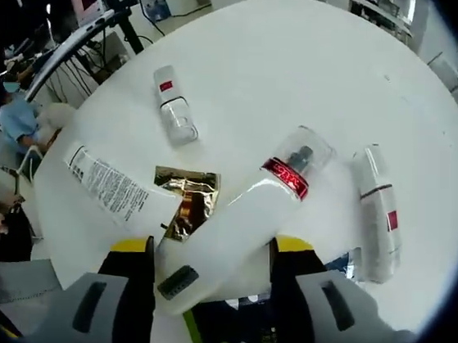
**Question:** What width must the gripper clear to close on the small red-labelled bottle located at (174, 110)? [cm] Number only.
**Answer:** 3.0

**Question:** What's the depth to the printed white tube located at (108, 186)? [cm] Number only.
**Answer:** 14.7

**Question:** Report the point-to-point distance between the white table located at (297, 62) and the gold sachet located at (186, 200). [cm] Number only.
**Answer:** 23.8

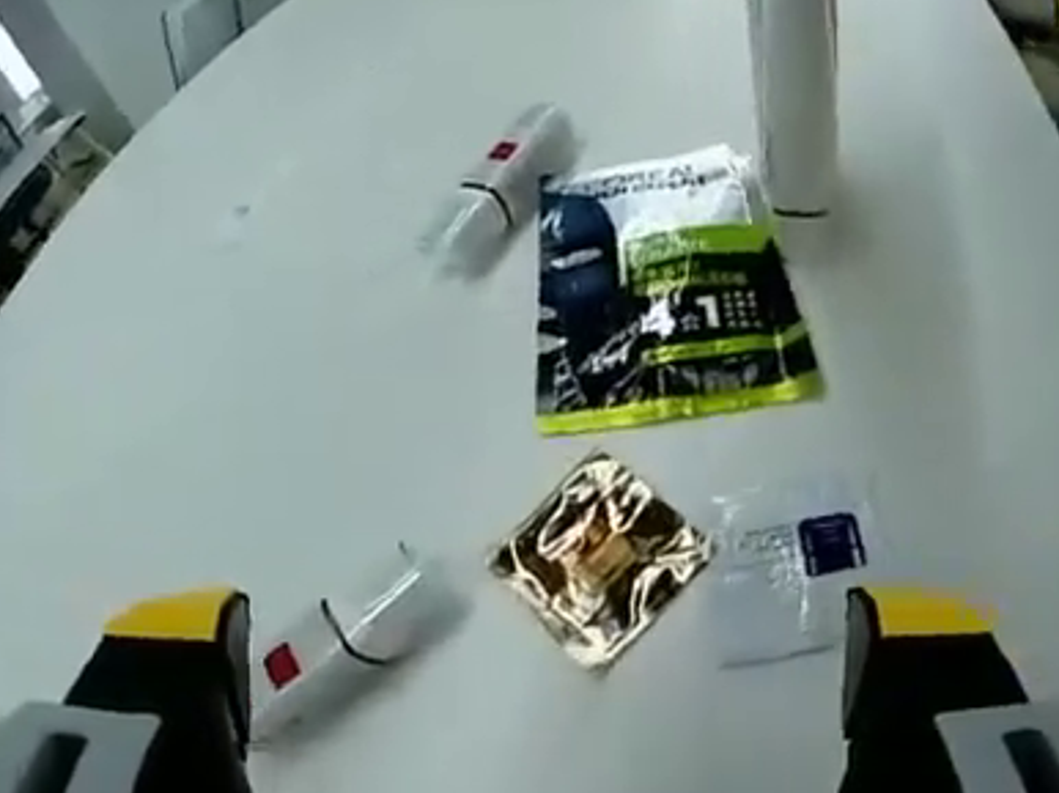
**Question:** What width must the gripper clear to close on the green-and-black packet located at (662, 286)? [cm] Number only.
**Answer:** 11.6

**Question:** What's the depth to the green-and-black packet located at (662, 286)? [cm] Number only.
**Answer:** 25.6

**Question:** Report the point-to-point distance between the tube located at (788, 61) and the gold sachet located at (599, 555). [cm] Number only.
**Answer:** 18.4

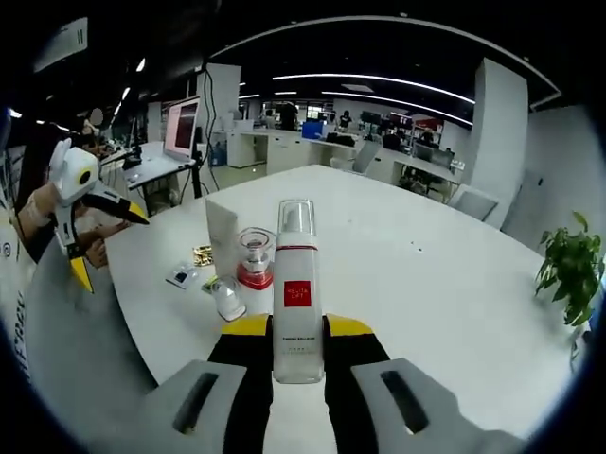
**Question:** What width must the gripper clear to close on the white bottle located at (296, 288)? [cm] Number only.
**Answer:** 2.5

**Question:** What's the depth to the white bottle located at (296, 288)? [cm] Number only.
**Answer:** 11.2

